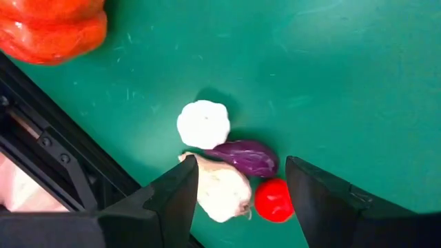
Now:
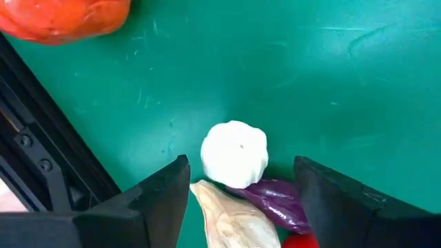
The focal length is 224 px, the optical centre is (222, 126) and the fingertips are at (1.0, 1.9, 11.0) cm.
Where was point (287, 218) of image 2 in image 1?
[251, 166]
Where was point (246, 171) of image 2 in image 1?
[213, 136]
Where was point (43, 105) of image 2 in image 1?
[54, 113]
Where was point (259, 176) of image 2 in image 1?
[224, 138]
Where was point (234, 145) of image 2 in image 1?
[202, 118]
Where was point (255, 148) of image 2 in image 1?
[219, 118]
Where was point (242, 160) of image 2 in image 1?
[209, 128]
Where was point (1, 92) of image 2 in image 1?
[19, 106]
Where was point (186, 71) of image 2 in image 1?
[158, 67]
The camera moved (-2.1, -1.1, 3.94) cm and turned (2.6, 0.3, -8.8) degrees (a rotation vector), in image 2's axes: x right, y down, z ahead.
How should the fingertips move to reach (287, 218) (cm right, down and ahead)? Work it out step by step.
Match in image 1: (251, 166)
Lens distortion: small
With the camera's turn undone = (251, 166) rotated by (-2.6, -0.3, 8.8) degrees = (243, 180)
Shift in x = 243 - 287 = -44 px
Pixels from centre = 243 - 222 = 21 px
Depth = (focal length * move right - pixels from centre * move ahead) / shift = (224 * (-2.1) - 21 * 3.94) / (-44) = (-470.4 - 82.74) / (-44) = -553.14 / (-44) = 12.6 cm
Right of the camera = (x - centre x) * depth / focal length = (287 - 222) * 12.6 / 224 = 3.7 cm
Down from the camera = (y - centre y) * depth / focal length = (218 - 126) * 12.6 / 224 = 5.2 cm
Offset = (right, down, depth) - fingertips = (3.7, 5.2, 12.6) - (1.0, 1.9, 11.0) = (2.7, 3.3, 1.6) cm
Between the fingers? no
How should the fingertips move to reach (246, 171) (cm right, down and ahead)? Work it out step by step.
Match in image 1: (213, 136)
Lens distortion: small
With the camera's turn undone = (213, 136) rotated by (-2.6, -0.3, 8.8) degrees = (210, 145)
Shift in x = 210 - 246 = -36 px
Pixels from centre = 210 - 222 = -12 px
Depth = (focal length * move right - pixels from centre * move ahead) / shift = (224 * (-2.1) - (-12) * 3.94) / (-36) = (-470.4 - (-47.28)) / (-36) = -423.12 / (-36) = 11.8 cm
Right of the camera = (x - centre x) * depth / focal length = (246 - 222) * 11.8 / 224 = 1.3 cm
Down from the camera = (y - centre y) * depth / focal length = (171 - 126) * 11.8 / 224 = 2.4 cm
Offset = (right, down, depth) - fingertips = (1.3, 2.4, 11.8) - (1.0, 1.9, 11.0) = (0.3, 0.5, 0.8) cm
Between the fingers? maybe
